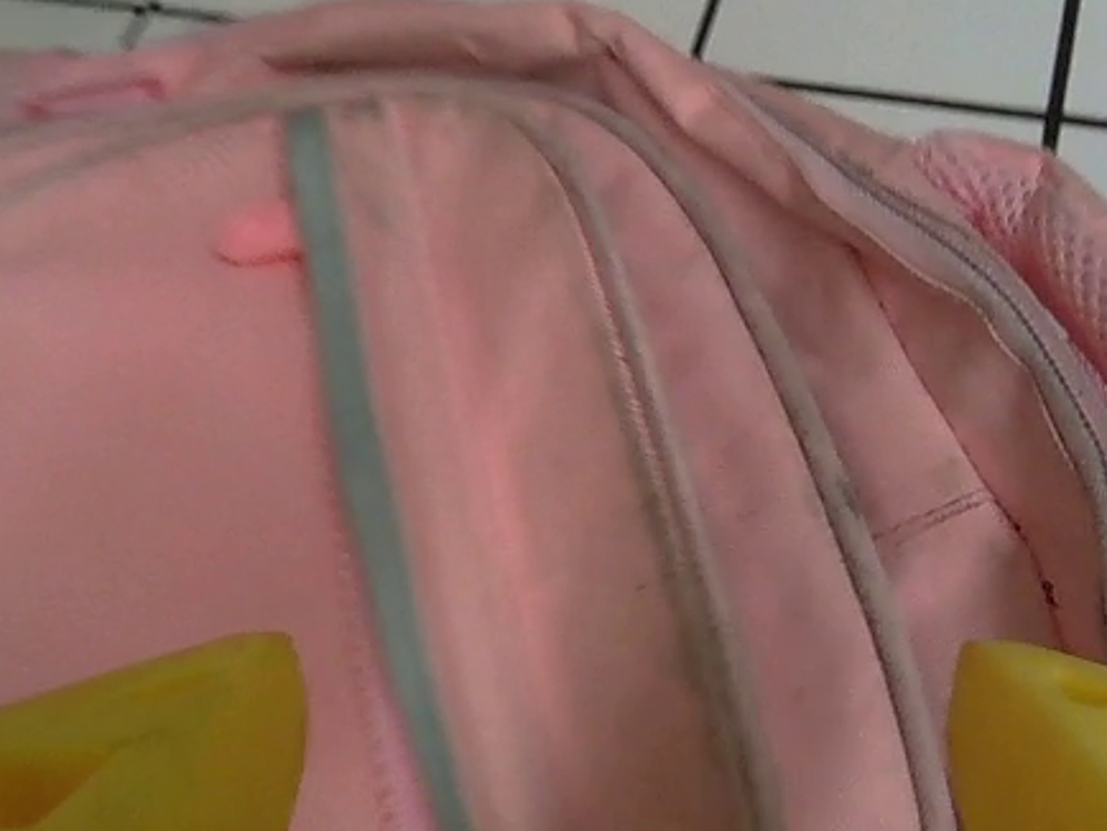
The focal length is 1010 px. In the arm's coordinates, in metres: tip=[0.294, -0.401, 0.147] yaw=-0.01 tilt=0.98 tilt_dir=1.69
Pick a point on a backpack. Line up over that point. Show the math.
Backpack: at (628, 406)
Where the gripper would land: (703, 759)
Offset right in the image ≈ -0.011 m
Offset up in the image ≈ 0.055 m
Image right, in the arm's axes = (cos(yaw), sin(yaw)) = (cos(-0.01), sin(-0.01)) = (1.000, -0.010)
Image up, in the arm's axes = (-sin(yaw), cos(yaw)) = (0.010, 1.000)
Move = offset right × image right + offset up × image up = -0.011 × (1.000, -0.010) + 0.055 × (0.010, 1.000) = (-0.010, 0.055) m
New position = tip + move = (0.294, -0.401) + (-0.010, 0.055) = (0.284, -0.346) m
Length of the move = √((-0.010)² + 0.055²) = 0.056 m
Lined up before moving (within 0.02 m)? 0.056 ≥ 0.02, so no
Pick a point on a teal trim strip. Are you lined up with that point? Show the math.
Teal trim strip: at (355, 439)
Where the gripper would land: (703, 759)
Offset right in the image ≈ -0.059 m
Offset up in the image ≈ 0.051 m
Image right, in the arm's axes = (cos(yaw), sin(yaw)) = (cos(-0.01), sin(-0.01)) = (1.000, -0.010)
Image up, in the arm's axes = (-sin(yaw), cos(yaw)) = (0.010, 1.000)
Move = offset right × image right + offset up × image up = -0.059 × (1.000, -0.010) + 0.051 × (0.010, 1.000) = (-0.058, 0.052) m
New position = tip + move = (0.294, -0.401) + (-0.058, 0.052) = (0.236, -0.349) m
Length of the move = √((-0.058)² + 0.052²) = 0.078 m
Lined up (within 0.02 m)? 0.078 ≥ 0.02, so no
